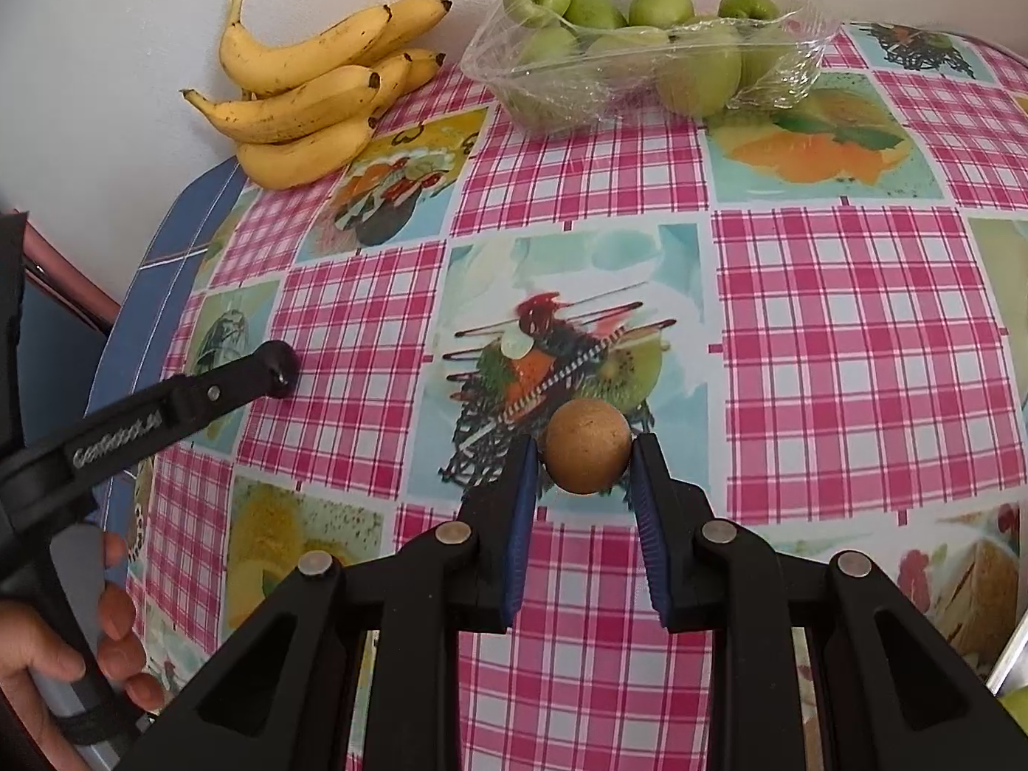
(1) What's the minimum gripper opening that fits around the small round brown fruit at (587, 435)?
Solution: Approx. 24 mm
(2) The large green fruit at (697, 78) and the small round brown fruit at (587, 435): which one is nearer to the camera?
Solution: The small round brown fruit
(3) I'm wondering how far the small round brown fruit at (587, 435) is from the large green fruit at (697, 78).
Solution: Approx. 168 mm
